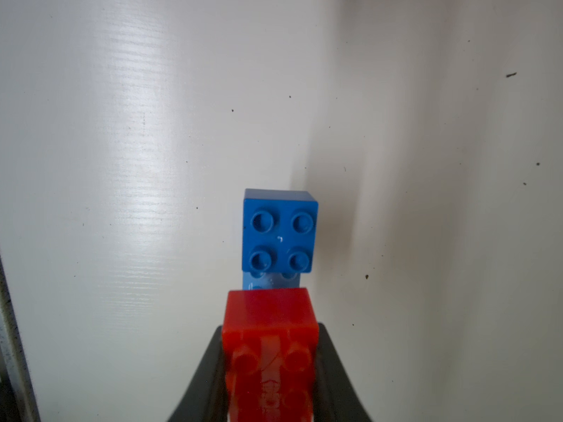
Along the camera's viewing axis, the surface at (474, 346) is 11.2 inches out.
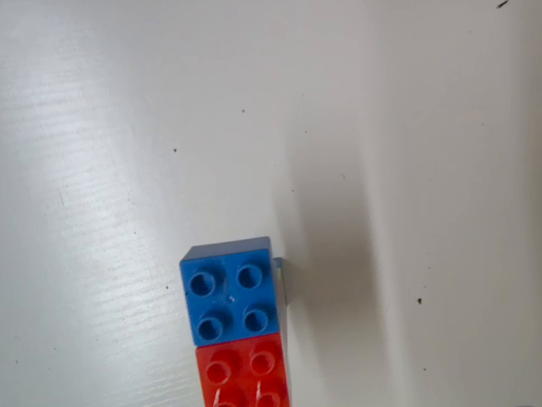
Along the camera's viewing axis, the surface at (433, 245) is 9.3 inches out.
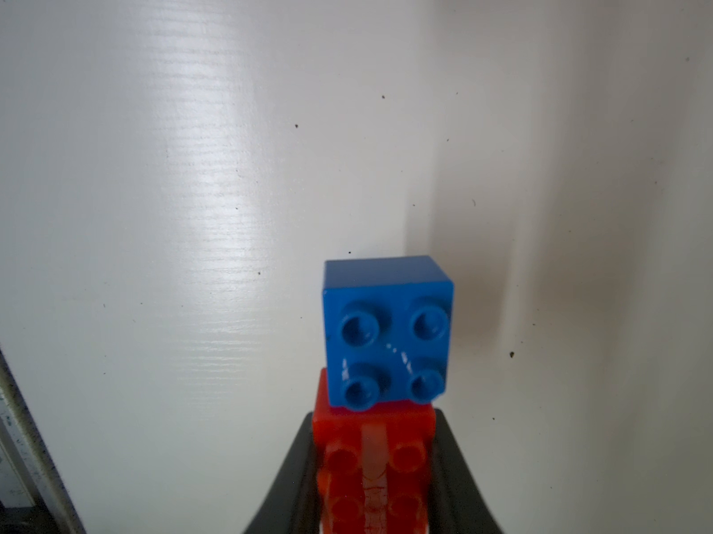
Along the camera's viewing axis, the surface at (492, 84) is 5.6 inches out.
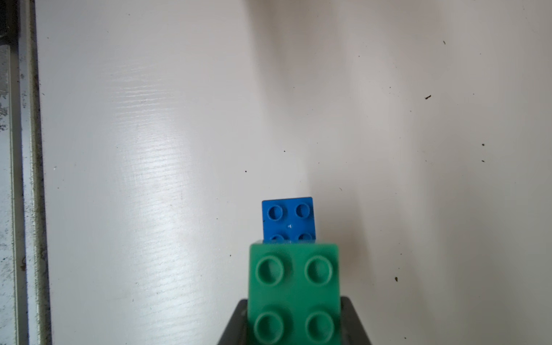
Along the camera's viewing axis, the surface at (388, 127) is 10.4 inches out.
